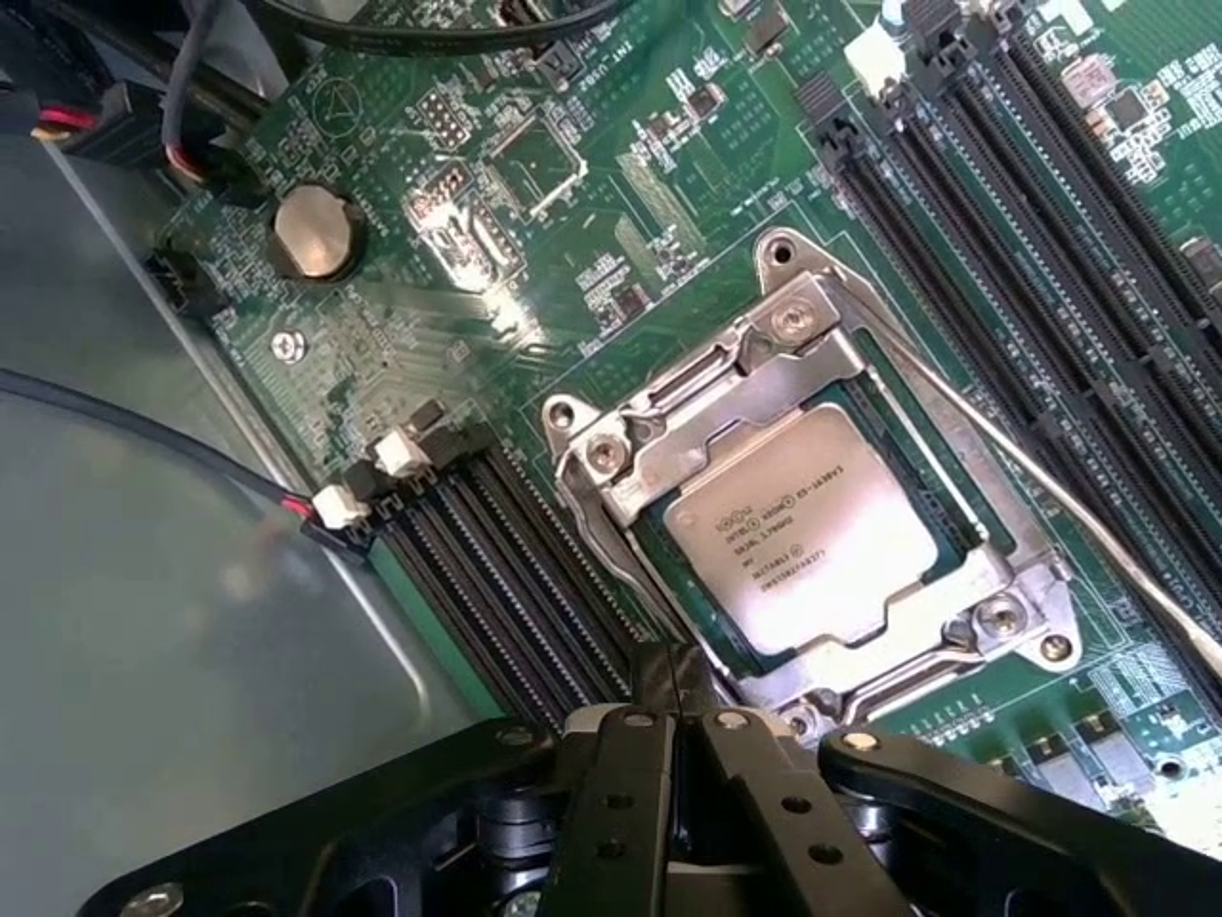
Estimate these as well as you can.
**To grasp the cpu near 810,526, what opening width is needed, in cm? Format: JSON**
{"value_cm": 4.3}

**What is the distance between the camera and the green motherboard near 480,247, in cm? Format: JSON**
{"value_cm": 16.3}

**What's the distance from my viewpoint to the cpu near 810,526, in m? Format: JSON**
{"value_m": 0.147}

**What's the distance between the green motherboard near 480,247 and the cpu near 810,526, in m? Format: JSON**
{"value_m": 0.091}

